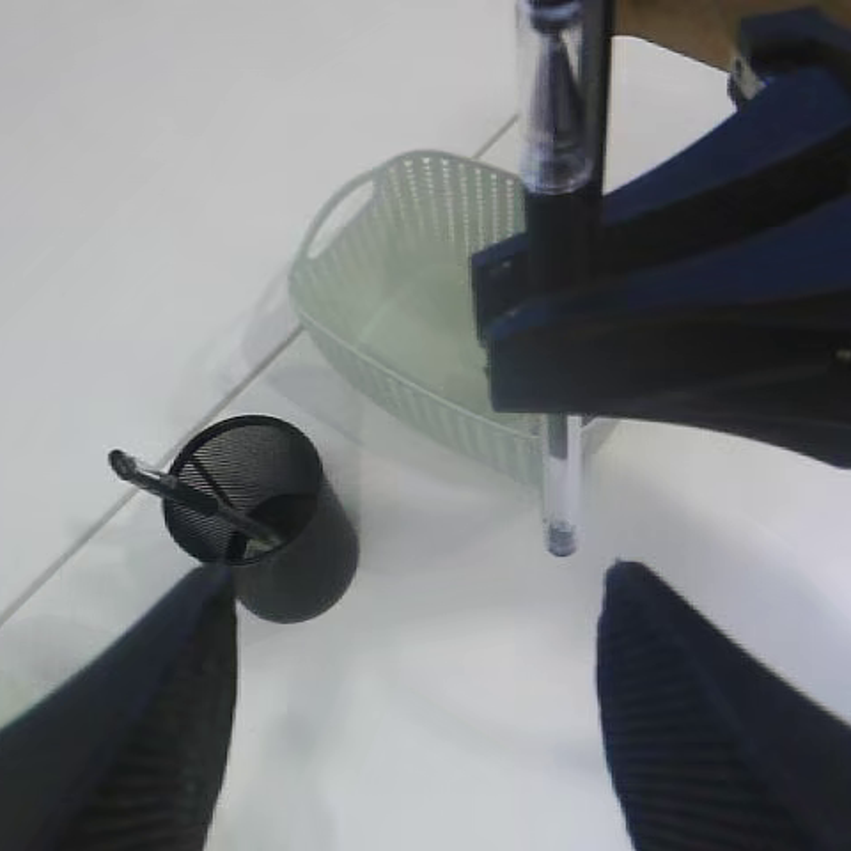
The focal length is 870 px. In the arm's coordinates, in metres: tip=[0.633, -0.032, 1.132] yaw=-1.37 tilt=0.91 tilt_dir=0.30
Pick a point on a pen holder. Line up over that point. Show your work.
Pen holder: pixel (268, 515)
Spot straight below the gripper: (498, 835)
Gap right in the image: about -0.130 m
Gap up in the image: about 0.171 m
Image right, in the arm's axes = (cos(yaw), sin(yaw)) = (cos(-1.37), sin(-1.37)) = (0.199, -0.980)
Image up, in the arm's axes = (-sin(yaw), cos(yaw)) = (0.980, 0.199)
Move = gap right * image right + gap up * image up = -0.130 * (0.199, -0.980) + 0.171 * (0.980, 0.199) = (0.142, 0.161) m
Goal = tip + move = (0.633, -0.032) + (0.142, 0.161) = (0.775, 0.129) m
Length of the move = sqrt(0.142^2 + 0.161^2) = 0.215 m
Lined up to begin with (within 0.02 m)? 0.215 >= 0.02, so no
